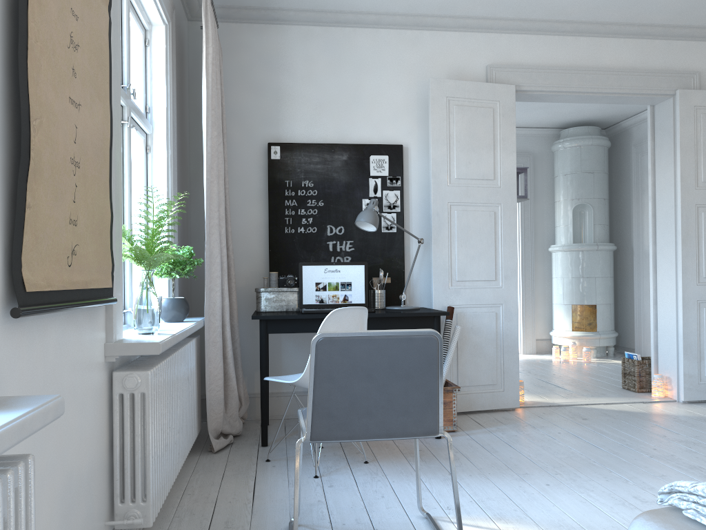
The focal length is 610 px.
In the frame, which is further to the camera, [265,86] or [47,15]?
[265,86]

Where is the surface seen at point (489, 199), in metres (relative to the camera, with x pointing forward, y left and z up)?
(4.36, -0.98, 0.54)

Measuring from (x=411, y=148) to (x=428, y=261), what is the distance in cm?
82

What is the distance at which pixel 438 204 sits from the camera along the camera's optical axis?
4242 mm

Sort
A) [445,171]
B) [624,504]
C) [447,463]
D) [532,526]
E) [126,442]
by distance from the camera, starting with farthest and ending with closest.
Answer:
[445,171], [447,463], [624,504], [532,526], [126,442]

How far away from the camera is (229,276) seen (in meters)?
3.91

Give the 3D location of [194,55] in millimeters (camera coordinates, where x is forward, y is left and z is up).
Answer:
(4209, 1089, 1518)

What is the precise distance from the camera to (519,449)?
11.2ft

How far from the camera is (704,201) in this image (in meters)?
4.59

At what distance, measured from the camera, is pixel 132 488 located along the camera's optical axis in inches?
84.8

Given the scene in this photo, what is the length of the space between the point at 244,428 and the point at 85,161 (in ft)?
8.46

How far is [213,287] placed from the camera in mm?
3419

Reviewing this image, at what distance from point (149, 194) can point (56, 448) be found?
1.91 meters

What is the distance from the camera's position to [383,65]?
437 cm

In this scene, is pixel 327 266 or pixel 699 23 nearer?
pixel 327 266

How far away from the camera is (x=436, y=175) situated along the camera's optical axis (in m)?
4.24

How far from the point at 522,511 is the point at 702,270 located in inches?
119

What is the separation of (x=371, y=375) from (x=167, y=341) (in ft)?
2.56

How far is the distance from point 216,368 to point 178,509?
98 centimetres

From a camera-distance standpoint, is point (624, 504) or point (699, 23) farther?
point (699, 23)

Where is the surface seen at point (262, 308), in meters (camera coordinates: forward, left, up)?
(3.89, 0.58, -0.20)

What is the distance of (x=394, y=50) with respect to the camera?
4.39 meters

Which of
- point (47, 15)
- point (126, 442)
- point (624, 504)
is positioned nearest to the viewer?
point (47, 15)
